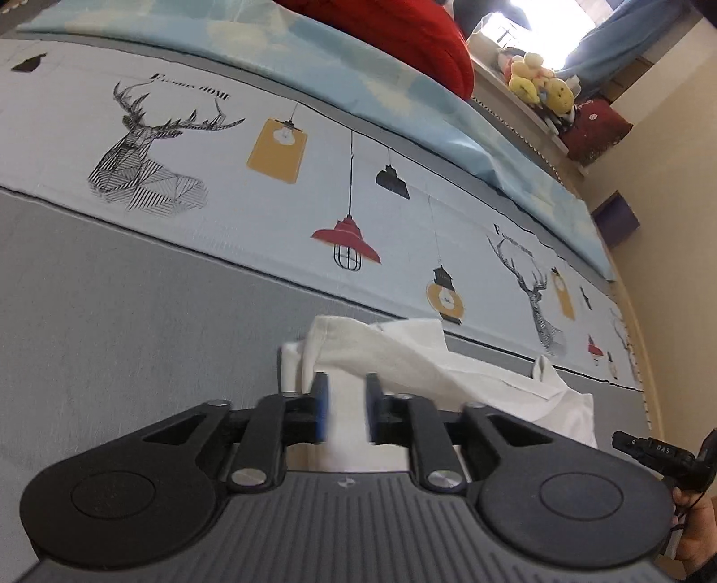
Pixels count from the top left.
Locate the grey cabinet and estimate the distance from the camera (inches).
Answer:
not in frame
Say which is nearer to the lens: the surface at [166, 329] or the surface at [364, 573].
Answer:
the surface at [364, 573]
I want to know how far the surface at [484, 29] is from the camera. A rough figure will do.
Answer:
56in
Point to the bed cover, then give the depth in inches.
Answer:
[278, 192], 13in
